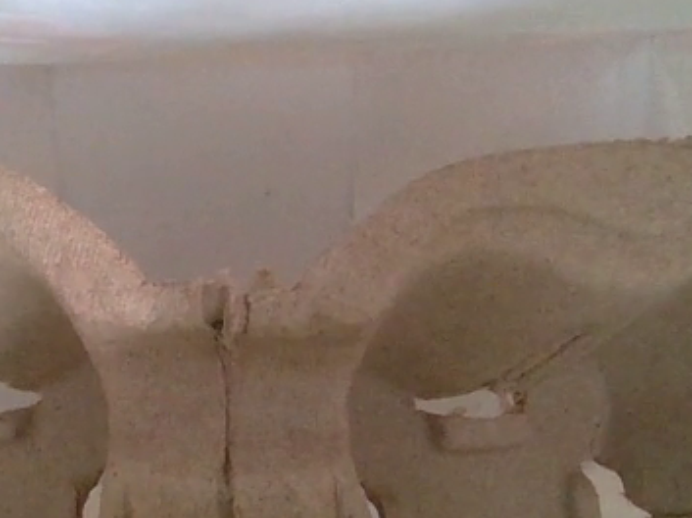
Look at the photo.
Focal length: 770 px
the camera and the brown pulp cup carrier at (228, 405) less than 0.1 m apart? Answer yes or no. Yes
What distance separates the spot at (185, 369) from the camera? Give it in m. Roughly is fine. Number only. 0.08
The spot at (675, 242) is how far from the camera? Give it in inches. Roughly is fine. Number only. 4
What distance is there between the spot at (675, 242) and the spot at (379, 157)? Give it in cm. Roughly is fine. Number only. 11
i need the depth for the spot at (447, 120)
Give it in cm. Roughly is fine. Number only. 20
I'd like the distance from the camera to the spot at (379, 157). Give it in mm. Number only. 196
